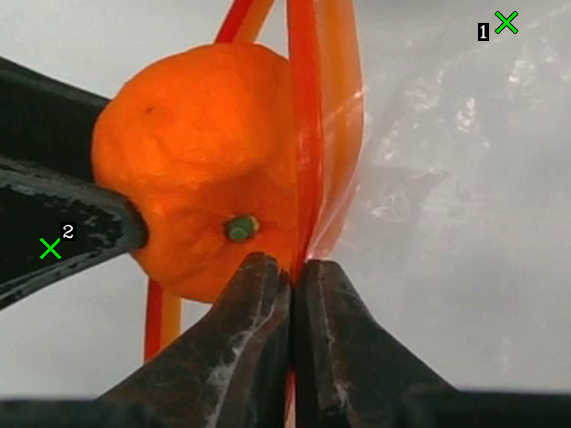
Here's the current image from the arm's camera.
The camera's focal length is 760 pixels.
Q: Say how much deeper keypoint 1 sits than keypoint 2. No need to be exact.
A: 20 cm
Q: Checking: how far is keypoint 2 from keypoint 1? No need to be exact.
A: 29 cm
